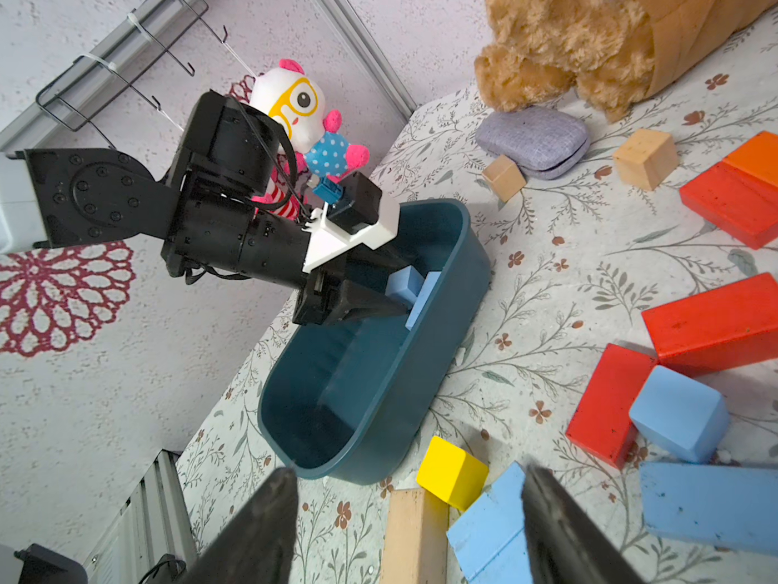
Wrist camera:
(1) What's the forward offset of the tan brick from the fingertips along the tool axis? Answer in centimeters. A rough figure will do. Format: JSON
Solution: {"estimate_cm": 7}
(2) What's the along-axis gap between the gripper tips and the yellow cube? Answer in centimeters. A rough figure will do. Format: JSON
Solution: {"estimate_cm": 9}
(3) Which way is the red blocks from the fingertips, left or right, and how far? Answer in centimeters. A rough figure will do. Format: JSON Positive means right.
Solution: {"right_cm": 16}
